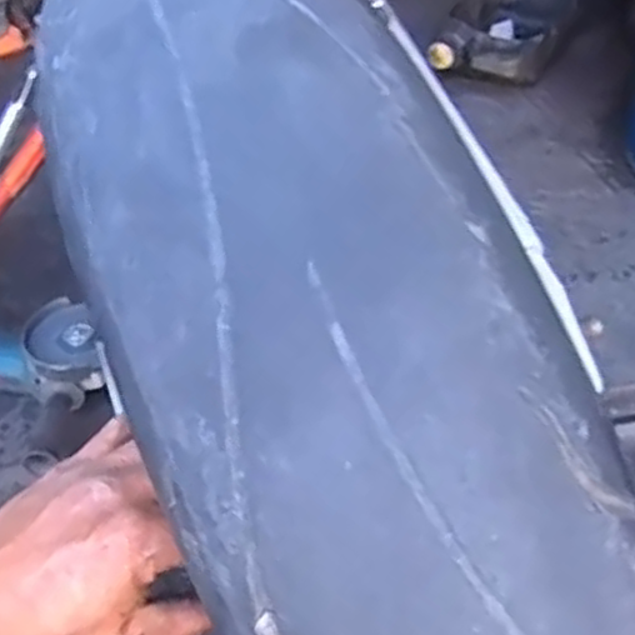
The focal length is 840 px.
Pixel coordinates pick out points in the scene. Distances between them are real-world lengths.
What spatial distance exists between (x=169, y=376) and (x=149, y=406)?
0.50 inches

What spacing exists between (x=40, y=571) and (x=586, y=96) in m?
1.26

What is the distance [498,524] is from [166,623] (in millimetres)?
207

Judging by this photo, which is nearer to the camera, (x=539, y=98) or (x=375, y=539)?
(x=375, y=539)

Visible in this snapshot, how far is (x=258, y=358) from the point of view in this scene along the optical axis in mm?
228

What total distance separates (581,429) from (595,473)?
1.3 centimetres

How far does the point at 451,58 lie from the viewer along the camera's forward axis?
1351 mm

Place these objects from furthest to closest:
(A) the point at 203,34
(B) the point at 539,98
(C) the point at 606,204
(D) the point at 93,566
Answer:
(B) the point at 539,98
(C) the point at 606,204
(D) the point at 93,566
(A) the point at 203,34

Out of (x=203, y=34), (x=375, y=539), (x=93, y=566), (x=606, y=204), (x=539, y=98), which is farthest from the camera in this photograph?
(x=539, y=98)

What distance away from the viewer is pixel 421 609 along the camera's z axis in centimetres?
21.6

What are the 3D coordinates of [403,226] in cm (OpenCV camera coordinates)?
(2.3, -2.5, 23.5)

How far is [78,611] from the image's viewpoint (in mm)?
337

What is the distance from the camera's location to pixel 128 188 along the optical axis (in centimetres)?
25.2

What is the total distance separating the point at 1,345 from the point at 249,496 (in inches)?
28.91

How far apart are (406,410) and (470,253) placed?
0.163 feet

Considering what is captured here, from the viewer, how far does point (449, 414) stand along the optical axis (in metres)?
0.22

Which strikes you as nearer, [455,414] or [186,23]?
[455,414]

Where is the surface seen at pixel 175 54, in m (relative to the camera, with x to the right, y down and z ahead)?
(-0.044, -0.082, 0.266)

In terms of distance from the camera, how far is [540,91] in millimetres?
1404

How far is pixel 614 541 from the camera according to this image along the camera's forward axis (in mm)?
230

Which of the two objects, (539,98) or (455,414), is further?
(539,98)

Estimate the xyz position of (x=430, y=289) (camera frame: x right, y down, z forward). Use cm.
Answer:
(3.0, -0.7, 22.9)

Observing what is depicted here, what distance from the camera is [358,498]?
0.715ft
